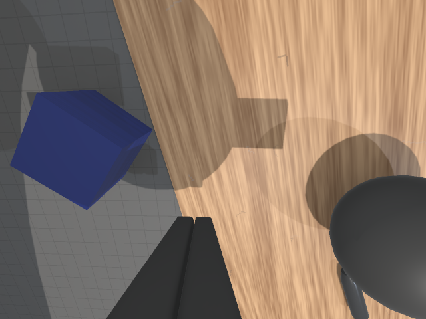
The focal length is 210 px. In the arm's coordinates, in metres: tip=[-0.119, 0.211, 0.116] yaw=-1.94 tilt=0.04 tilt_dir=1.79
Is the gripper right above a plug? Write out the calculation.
Plug: at (354, 297)
Where the gripper would land: (202, 193)
Gap right in the picture ≈ 0.094 m
Gap up in the picture ≈ -0.063 m
Picture right, in the arm's axes = (cos(yaw), sin(yaw)) = (cos(-1.94), sin(-1.94)) = (-0.361, -0.933)
Picture up, in the arm's axes = (-sin(yaw), cos(yaw)) = (0.933, -0.361)
Move = gap right · picture right + gap up · picture up = 0.094 · (-0.361, -0.933) + (-0.063) · (0.933, -0.361) = (-0.093, -0.065) m
New position = tip + move = (-0.119, 0.211) + (-0.093, -0.065) = (-0.212, 0.146) m
Distance to move = √((-0.093)² + (-0.065)²) = 0.113 m
Lined up (within 0.02 m)? 0.113 ≥ 0.02, so no
